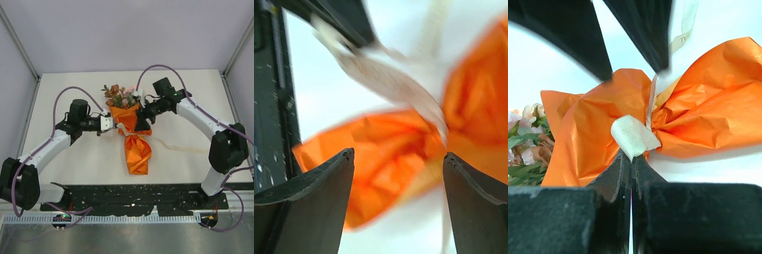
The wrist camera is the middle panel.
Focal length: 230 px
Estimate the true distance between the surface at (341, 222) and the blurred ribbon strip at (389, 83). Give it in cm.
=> About 9.1 cm
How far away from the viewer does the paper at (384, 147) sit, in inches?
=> About 9.8 in
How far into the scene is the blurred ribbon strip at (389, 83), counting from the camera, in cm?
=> About 15.3 cm
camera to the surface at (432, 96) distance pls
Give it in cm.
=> About 29.3 cm
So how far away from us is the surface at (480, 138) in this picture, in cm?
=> About 21.2 cm
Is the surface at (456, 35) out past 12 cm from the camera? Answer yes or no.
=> Yes
